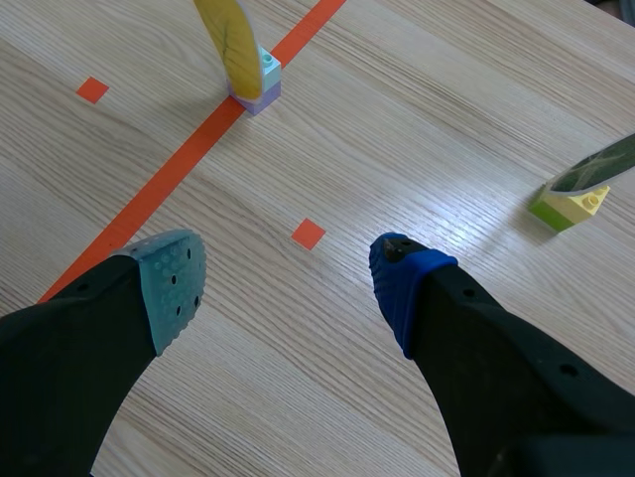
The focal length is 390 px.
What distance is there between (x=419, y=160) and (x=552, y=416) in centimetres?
30.7

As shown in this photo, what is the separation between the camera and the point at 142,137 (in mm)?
319

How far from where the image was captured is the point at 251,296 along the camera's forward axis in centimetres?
29.1

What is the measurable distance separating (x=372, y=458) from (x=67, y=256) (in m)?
0.261

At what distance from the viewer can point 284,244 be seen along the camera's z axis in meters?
0.307

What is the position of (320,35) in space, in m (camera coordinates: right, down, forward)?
(-0.003, -0.198, 0.380)

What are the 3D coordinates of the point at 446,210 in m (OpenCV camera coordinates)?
(0.107, -0.023, 0.337)

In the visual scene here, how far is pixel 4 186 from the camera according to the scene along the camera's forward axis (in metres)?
0.291

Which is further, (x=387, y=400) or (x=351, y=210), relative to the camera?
(x=351, y=210)

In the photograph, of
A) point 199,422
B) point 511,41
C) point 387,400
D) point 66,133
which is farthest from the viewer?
point 511,41

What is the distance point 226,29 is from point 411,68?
197mm

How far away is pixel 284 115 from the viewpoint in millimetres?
344

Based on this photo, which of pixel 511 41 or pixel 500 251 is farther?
pixel 511 41

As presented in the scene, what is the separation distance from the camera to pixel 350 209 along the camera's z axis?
1.065 ft

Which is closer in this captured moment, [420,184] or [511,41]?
[420,184]

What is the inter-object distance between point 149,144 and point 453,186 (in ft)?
0.862

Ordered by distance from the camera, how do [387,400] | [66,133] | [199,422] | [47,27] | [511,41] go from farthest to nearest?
[511,41]
[47,27]
[66,133]
[387,400]
[199,422]

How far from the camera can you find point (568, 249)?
1.118 ft

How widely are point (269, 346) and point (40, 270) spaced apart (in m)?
0.173

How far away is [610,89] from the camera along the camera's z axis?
16.07 inches

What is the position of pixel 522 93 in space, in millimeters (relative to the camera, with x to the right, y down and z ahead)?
(202, -145, 391)

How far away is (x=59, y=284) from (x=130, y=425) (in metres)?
0.111

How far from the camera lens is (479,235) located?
1.095ft
